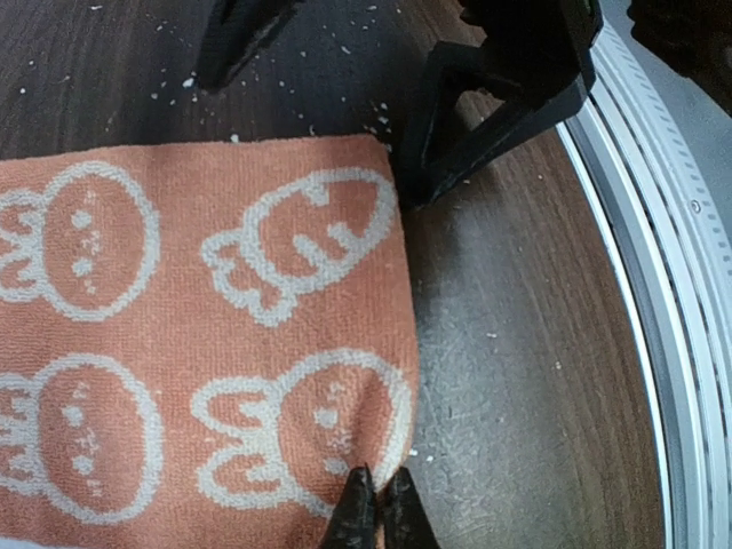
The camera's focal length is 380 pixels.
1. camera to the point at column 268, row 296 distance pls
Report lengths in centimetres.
10.4 cm
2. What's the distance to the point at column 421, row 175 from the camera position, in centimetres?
13.6 cm
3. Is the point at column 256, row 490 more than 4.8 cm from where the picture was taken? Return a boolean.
true
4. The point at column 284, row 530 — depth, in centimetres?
8.8 cm
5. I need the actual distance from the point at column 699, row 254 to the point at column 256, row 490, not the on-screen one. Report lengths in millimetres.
280 mm
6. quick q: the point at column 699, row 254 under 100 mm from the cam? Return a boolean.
false
